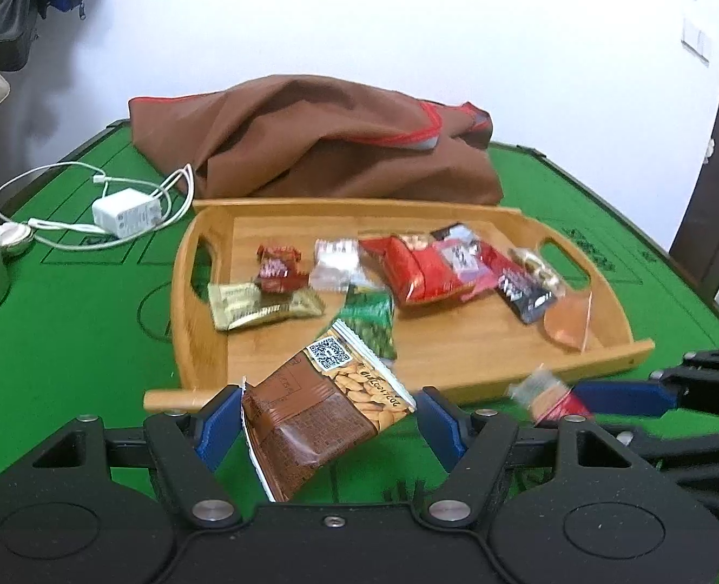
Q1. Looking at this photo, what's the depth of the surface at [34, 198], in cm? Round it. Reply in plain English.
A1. From the viewpoint of this photo, the surface at [34, 198] is 41 cm away.

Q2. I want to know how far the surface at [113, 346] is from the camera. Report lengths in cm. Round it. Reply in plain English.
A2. The z-distance from the camera to the surface at [113, 346] is 24 cm.

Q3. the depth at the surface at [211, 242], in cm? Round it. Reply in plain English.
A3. The surface at [211, 242] is at a depth of 32 cm.

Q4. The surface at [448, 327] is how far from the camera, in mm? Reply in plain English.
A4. In camera coordinates, the surface at [448, 327] has a depth of 296 mm.

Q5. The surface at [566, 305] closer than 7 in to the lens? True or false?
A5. false

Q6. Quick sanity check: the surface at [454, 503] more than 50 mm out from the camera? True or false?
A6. true

